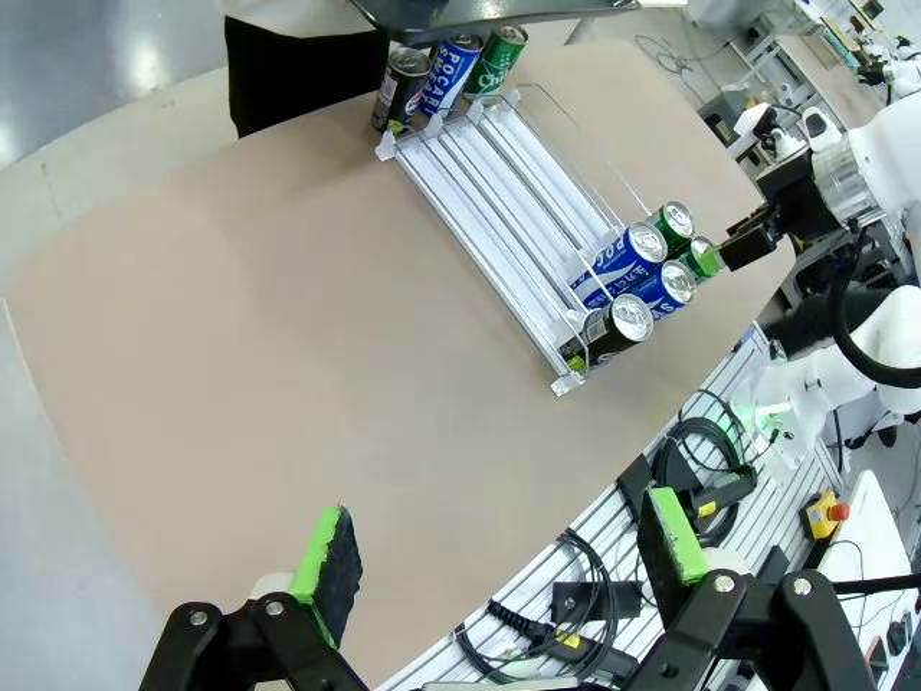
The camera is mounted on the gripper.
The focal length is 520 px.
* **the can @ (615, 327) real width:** 5.0cm
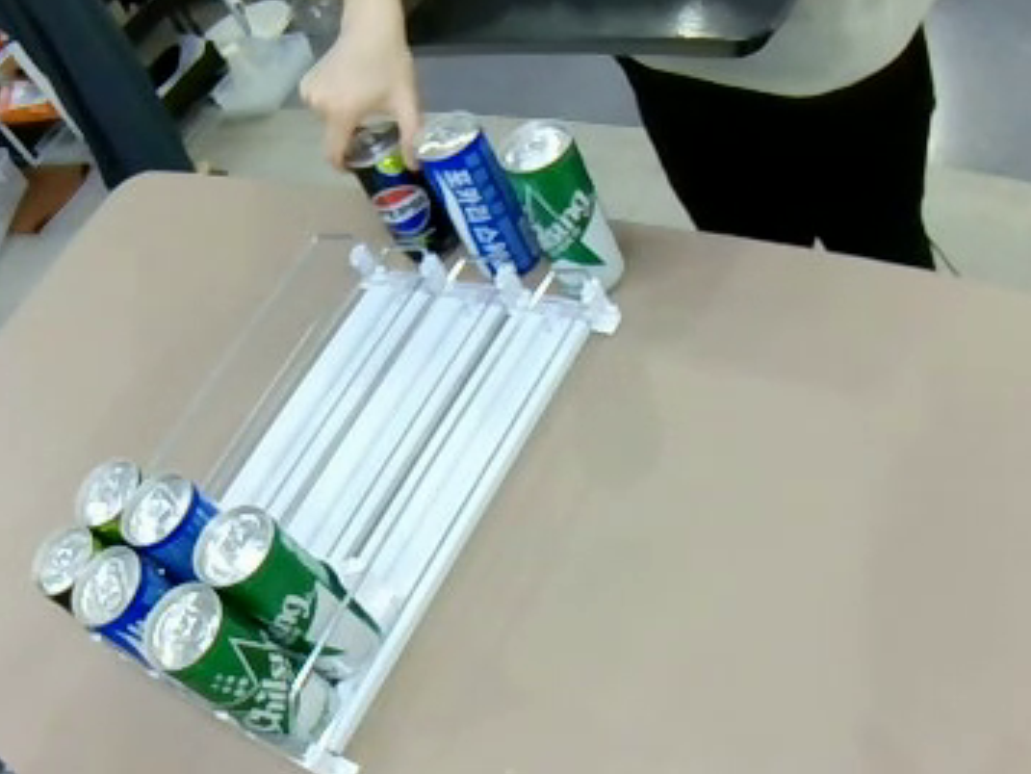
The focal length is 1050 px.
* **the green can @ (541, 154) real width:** 5.0cm
